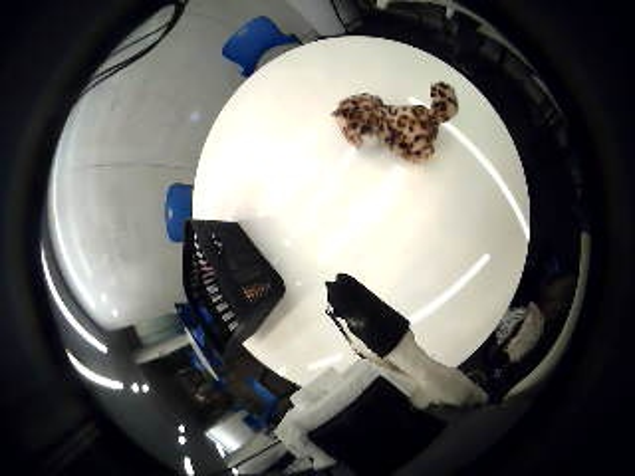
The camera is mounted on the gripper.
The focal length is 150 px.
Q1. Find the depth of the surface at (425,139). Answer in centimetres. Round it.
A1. approximately 12 centimetres

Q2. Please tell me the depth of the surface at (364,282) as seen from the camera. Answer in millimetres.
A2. approximately 235 millimetres

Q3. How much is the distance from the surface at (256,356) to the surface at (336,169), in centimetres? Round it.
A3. approximately 67 centimetres

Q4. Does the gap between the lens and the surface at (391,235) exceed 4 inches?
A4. yes

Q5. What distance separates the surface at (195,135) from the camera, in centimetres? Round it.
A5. approximately 110 centimetres

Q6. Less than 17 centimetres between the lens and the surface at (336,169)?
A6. no

